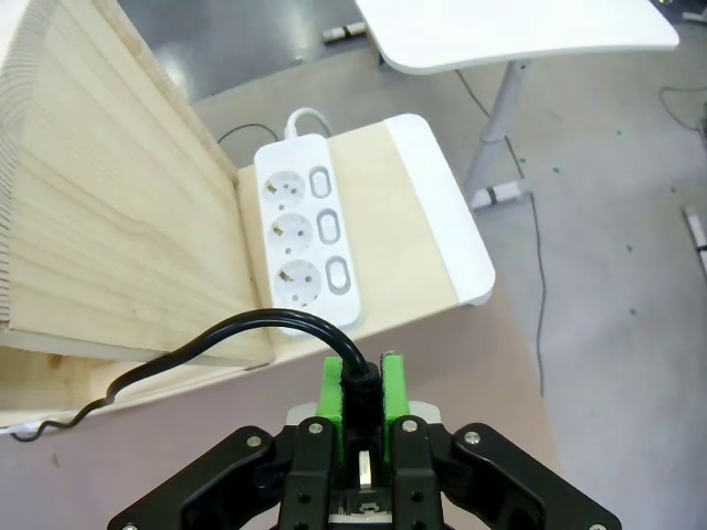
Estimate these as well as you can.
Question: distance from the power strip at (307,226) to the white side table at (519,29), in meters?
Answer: Roughly 0.462 m.

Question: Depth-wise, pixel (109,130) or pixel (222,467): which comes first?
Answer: Pixel (222,467) is in front.

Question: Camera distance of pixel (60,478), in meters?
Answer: Roughly 0.368 m from the viewpoint.

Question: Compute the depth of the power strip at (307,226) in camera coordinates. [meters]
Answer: Its depth is about 0.325 m.

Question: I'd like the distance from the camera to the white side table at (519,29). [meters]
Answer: That's 0.482 m.

